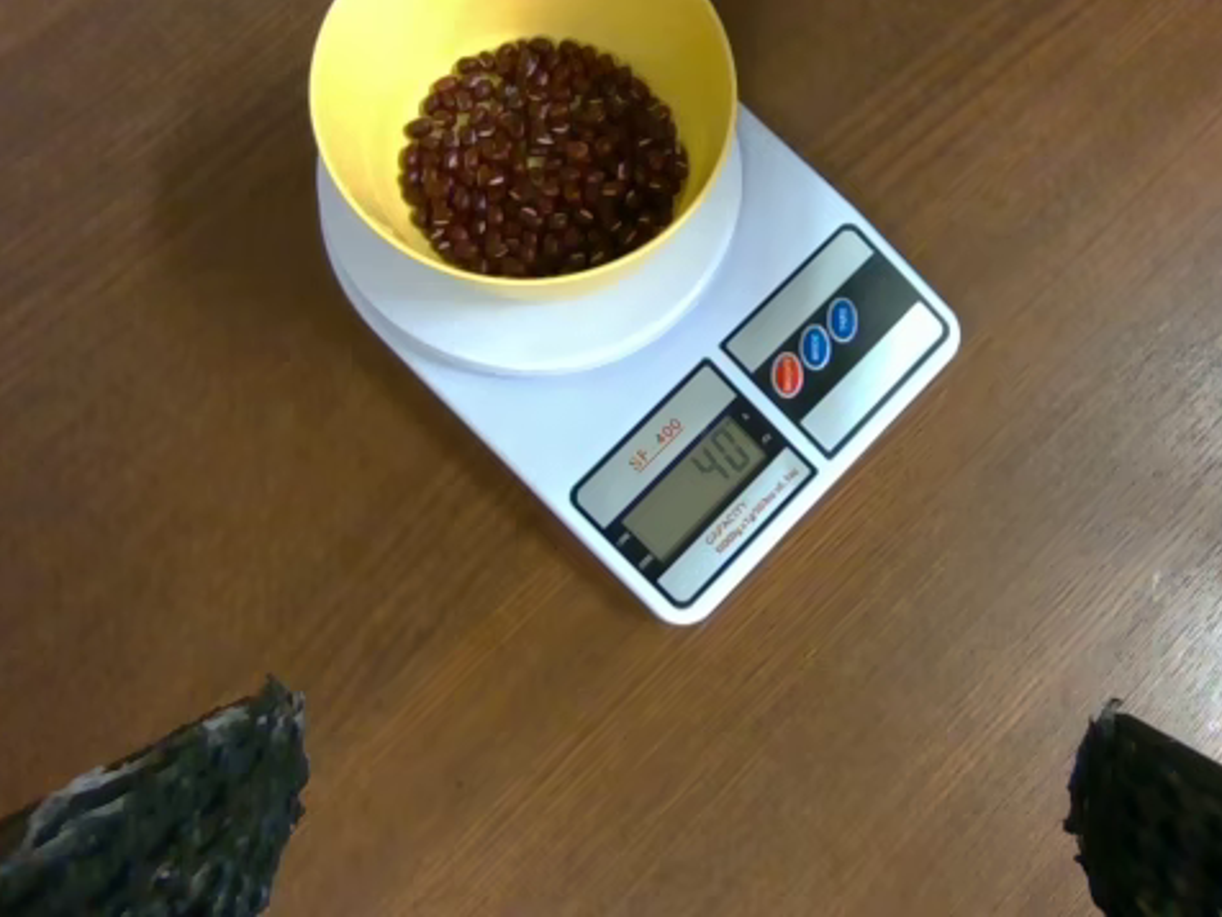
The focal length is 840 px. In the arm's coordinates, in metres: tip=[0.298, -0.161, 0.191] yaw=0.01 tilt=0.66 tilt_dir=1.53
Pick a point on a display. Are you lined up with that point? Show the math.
Display: pixel (720, 463)
Going straight down, the gripper lands at: (675, 666)
Offset right in the picture ≈ 0.014 m
Offset up in the picture ≈ 0.069 m
Picture right, in the arm's axes = (cos(yaw), sin(yaw)) = (cos(0.01), sin(0.01)) = (1.000, 0.010)
Picture up, in the arm's axes = (-sin(yaw), cos(yaw)) = (-0.010, 1.000)
Move = offset right × picture right + offset up × picture up = 0.014 × (1.000, 0.010) + 0.069 × (-0.010, 1.000) = (0.013, 0.069) m
New position = tip + move = (0.298, -0.161) + (0.013, 0.069) = (0.311, -0.092) m
Length of the move = √(0.013² + 0.069²) = 0.070 m
Lined up (within 0.02 m)? 0.070 ≥ 0.02, so no
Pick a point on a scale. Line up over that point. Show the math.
Scale: pixel (681, 399)
Going straight down, the gripper lands at: (675, 666)
Offset right in the picture ≈ 0.000 m
Offset up in the picture ≈ 0.090 m
Picture right, in the arm's axes = (cos(yaw), sin(yaw)) = (cos(0.01), sin(0.01)) = (1.000, 0.010)
Picture up, in the arm's axes = (-sin(yaw), cos(yaw)) = (-0.010, 1.000)
Move = offset right × picture right + offset up × picture up = 0.000 × (1.000, 0.010) + 0.090 × (-0.010, 1.000) = (-0.001, 0.090) m
New position = tip + move = (0.298, -0.161) + (-0.001, 0.090) = (0.297, -0.071) m
Length of the move = √((-0.001)² + 0.090²) = 0.090 m
Lined up already (within 0.02 m)? 0.090 ≥ 0.02, so no
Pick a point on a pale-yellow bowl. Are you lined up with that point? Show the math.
Pale-yellow bowl: pixel (396, 34)
Going straight down, the gripper lands at: (675, 666)
Offset right in the picture ≈ -0.089 m
Offset up in the picture ≈ 0.191 m
Picture right, in the arm's axes = (cos(yaw), sin(yaw)) = (cos(0.01), sin(0.01)) = (1.000, 0.010)
Picture up, in the arm's axes = (-sin(yaw), cos(yaw)) = (-0.010, 1.000)
Move = offset right × picture right + offset up × picture up = -0.089 × (1.000, 0.010) + 0.191 × (-0.010, 1.000) = (-0.091, 0.190) m
New position = tip + move = (0.298, -0.161) + (-0.091, 0.190) = (0.207, 0.029) m
Length of the move = √((-0.091)² + 0.190²) = 0.211 m
Lined up (within 0.02 m)? 0.211 ≥ 0.02, so no
